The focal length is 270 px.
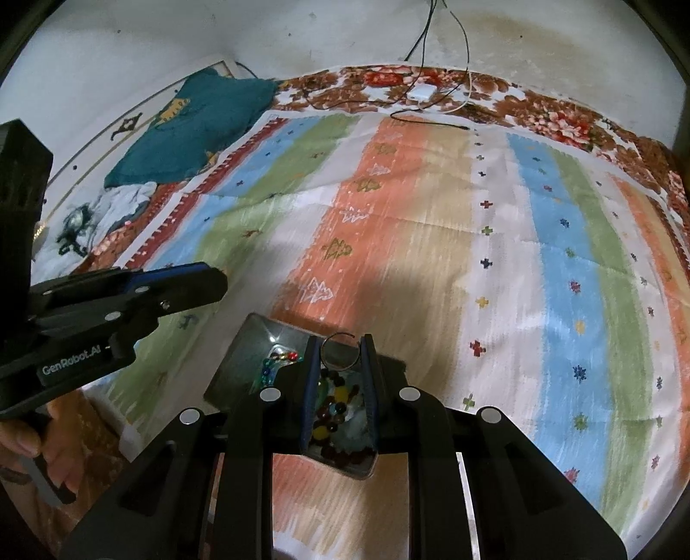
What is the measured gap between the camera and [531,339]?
0.755ft

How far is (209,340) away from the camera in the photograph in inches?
10.88

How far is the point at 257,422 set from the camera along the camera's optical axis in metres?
0.065

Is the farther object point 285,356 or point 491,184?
point 491,184

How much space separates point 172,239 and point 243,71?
102.4 centimetres

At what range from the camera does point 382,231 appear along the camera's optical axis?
34.9 cm

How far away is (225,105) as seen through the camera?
655mm

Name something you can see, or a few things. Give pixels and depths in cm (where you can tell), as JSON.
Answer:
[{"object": "tray", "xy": [242, 358], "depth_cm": 21.9}, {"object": "thin dark open bangle", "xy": [341, 351]}]

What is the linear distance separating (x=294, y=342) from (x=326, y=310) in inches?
2.49

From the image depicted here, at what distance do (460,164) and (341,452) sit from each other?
491 millimetres

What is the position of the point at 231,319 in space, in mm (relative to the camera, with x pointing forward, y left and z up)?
(293, 133, -44)

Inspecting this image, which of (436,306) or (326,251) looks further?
(326,251)

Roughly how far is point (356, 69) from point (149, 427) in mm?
1158

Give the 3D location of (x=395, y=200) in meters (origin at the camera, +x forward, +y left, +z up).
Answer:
(0.384, -0.078, 0.124)

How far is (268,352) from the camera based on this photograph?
25.2 centimetres

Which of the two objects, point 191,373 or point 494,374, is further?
point 191,373

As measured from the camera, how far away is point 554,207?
326 millimetres

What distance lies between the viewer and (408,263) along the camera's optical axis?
0.314 metres
